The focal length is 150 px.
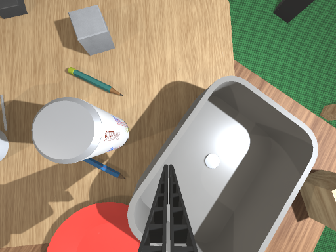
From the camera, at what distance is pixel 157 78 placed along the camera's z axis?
0.259m

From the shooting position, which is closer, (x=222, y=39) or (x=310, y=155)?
(x=310, y=155)

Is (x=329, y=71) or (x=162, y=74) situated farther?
(x=329, y=71)

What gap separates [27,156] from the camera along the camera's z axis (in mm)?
233

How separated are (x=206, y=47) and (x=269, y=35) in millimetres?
1370

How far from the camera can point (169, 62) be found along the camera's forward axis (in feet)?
0.861

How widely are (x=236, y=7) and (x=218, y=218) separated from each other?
155.8 cm

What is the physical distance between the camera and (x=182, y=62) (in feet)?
0.868

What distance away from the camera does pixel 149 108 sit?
0.834ft

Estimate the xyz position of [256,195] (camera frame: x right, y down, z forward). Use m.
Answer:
(0.139, 0.109, 0.233)

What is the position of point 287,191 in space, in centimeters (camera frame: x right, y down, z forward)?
(15.6, 8.7, 19.5)

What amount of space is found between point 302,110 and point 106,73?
14.26 inches

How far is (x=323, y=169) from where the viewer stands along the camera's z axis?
0.900ft

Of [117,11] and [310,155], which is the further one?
[117,11]

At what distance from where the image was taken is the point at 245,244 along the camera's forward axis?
19.9 cm

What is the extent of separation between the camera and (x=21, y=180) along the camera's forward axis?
23.0 centimetres

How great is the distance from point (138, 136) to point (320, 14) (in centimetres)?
196.8

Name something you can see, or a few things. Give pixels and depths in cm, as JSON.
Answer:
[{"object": "pencil", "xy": [92, 81], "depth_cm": 23.9}, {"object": "bin", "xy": [244, 172], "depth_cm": 25.8}, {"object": "can", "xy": [76, 130], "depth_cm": 11.4}, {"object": "block", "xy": [91, 29], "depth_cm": 21.1}, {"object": "coin", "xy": [212, 161], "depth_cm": 25.2}]
